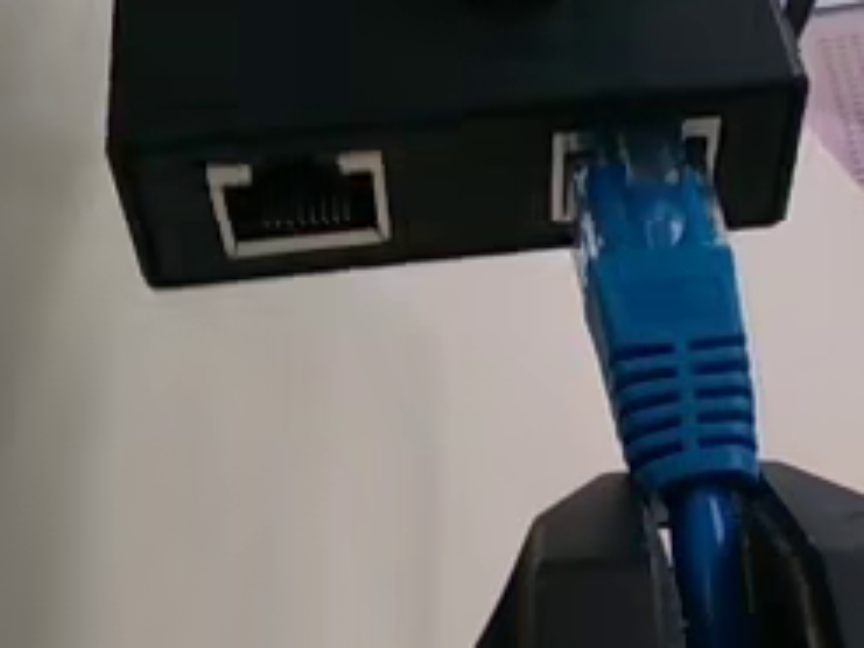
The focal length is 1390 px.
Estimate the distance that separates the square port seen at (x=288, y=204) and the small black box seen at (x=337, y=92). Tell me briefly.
It comes to 11 millimetres.
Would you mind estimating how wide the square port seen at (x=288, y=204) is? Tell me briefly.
Close to 15 millimetres.
